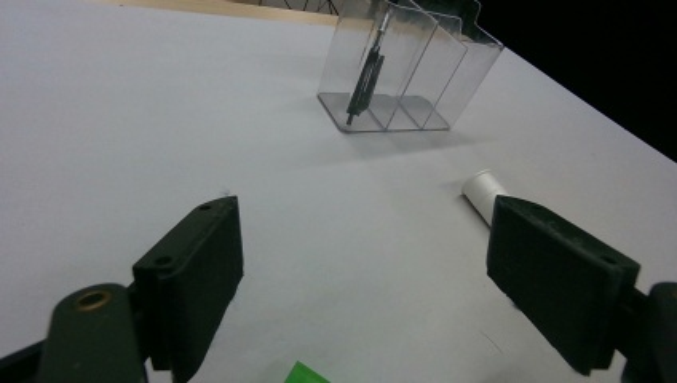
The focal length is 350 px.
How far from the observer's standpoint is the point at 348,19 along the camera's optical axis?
25.1 cm

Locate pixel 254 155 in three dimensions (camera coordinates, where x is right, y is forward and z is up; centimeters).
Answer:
(-5.5, 22.9, 2.4)

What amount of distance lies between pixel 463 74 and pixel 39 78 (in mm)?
299

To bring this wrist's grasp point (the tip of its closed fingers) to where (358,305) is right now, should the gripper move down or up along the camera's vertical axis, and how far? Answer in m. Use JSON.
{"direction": "down", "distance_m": 0.050}

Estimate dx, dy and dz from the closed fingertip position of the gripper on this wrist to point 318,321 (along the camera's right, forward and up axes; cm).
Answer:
(-1.9, 4.9, -5.3)

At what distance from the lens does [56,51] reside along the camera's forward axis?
241 millimetres

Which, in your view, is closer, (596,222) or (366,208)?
(366,208)

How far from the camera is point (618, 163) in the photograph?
0.406 metres

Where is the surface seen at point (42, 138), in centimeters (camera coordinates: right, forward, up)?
(-16.0, 18.6, 2.9)

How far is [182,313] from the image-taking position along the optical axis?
6.5 centimetres

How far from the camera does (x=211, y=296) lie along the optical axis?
0.076 m

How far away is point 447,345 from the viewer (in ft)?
0.568

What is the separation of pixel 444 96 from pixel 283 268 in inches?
8.10

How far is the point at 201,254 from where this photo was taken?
0.235 ft

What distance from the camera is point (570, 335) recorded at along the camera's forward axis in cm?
7.2

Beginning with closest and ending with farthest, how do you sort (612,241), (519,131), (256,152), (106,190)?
(106,190), (256,152), (612,241), (519,131)

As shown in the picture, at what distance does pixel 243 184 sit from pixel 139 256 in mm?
70

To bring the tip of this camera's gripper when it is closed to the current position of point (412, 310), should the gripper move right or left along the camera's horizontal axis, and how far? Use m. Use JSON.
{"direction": "right", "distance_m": 0.030}

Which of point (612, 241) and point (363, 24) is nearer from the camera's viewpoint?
point (363, 24)

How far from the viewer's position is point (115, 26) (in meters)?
0.289

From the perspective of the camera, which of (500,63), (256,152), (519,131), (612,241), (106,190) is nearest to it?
(106,190)

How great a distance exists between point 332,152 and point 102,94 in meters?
0.157

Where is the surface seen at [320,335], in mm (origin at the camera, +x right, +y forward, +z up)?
(-8, 158, -66)

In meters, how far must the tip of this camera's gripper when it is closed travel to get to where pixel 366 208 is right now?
0.113

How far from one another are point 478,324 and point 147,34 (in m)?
0.335

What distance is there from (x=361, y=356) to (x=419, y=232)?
0.308 ft
